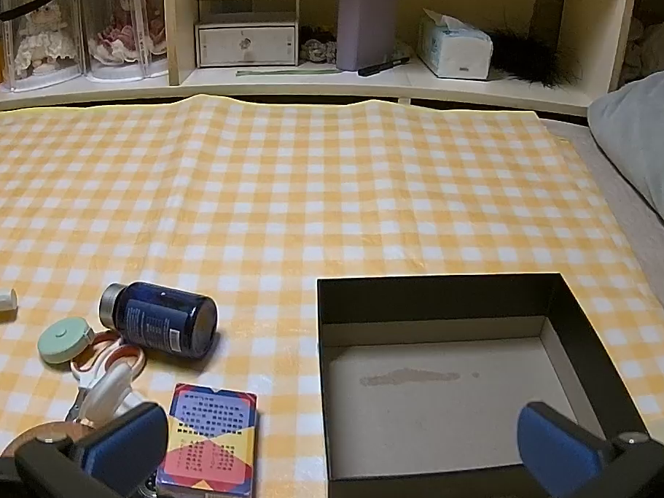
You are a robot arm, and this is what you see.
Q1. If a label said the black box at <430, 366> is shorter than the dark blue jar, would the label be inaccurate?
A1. yes

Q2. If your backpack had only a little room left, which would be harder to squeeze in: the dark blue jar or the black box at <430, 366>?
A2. the black box

